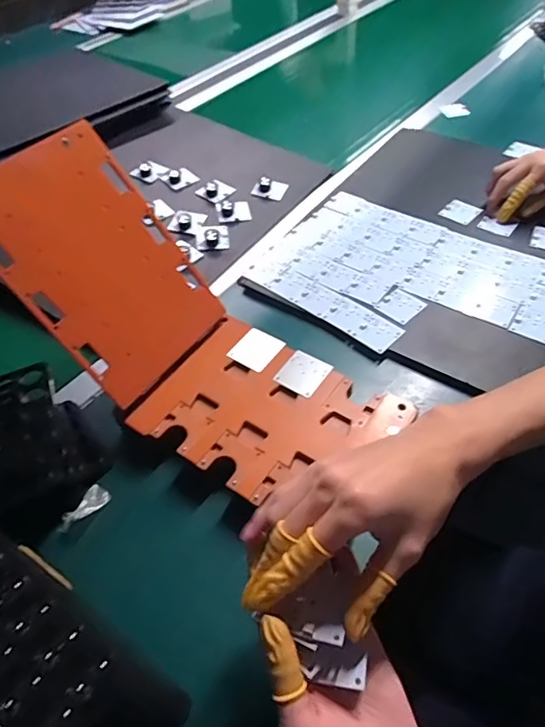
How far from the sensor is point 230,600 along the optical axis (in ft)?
1.348

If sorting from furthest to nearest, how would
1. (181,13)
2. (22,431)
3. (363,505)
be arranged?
(181,13) → (22,431) → (363,505)

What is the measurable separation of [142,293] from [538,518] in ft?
2.933

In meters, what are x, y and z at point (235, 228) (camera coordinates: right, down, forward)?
(-0.055, -0.197, 0.712)

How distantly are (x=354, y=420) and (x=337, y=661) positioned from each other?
215 millimetres

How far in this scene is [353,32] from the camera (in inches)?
50.10

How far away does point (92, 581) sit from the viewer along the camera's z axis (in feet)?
1.332

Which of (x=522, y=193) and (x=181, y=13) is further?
(x=181, y=13)

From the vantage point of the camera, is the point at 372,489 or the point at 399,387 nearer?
the point at 372,489

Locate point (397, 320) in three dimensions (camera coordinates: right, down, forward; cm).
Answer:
(14.5, -5.0, 56.5)

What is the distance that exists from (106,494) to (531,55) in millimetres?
1038

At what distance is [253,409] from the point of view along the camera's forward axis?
0.475 metres

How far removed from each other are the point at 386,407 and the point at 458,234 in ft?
1.049

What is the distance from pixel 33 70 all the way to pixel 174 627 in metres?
1.758

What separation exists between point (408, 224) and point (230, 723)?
0.599 meters

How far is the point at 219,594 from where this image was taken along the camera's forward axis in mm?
411

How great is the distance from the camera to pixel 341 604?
0.976 feet

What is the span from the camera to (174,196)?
75.7 cm

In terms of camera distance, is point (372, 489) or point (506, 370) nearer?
point (372, 489)

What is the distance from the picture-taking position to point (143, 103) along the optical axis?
2.843 feet

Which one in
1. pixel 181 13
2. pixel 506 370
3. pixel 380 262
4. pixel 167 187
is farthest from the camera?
pixel 181 13

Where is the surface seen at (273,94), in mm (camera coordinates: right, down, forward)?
(3, -803, 1452)

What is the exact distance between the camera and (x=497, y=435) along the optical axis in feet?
1.066
